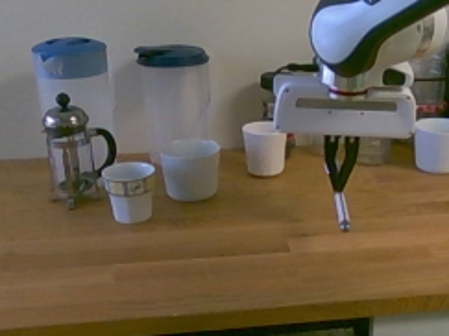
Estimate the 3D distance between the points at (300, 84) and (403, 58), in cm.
17.4
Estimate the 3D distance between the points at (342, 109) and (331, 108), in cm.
1.5
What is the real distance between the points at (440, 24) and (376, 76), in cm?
12.1
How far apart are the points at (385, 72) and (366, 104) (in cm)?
5.7
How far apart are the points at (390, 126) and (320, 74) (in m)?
0.125
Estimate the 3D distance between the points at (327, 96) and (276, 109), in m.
0.073
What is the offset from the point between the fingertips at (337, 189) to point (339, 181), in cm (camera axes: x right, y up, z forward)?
0.2, 1.1, -0.5
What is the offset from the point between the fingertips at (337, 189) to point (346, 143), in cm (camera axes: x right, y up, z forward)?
0.9, 6.2, -5.1
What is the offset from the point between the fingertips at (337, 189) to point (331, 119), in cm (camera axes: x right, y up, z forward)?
-1.3, 9.3, -7.6
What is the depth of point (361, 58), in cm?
82.4
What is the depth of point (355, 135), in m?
1.046
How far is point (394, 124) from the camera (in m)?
1.028
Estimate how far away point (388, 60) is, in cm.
85.8
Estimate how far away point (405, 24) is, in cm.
77.4
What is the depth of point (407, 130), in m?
1.031
